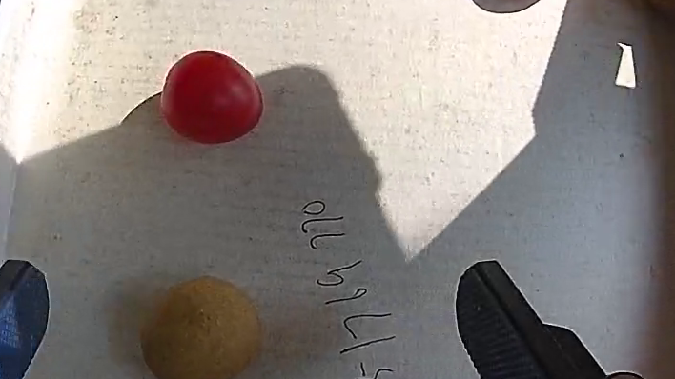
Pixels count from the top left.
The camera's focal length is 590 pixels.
Does the red tomato located at (x=210, y=98) have a width larger than 44mm? no
Compute the depth of the white tray located at (x=597, y=146) in camera coordinates. Use millimeters. 139
The brown fruit located at (x=199, y=339) — depth? Use millimeters. 113
What is the distance between the camera and the red tomato located at (x=210, y=98)? Use millimeters. 133
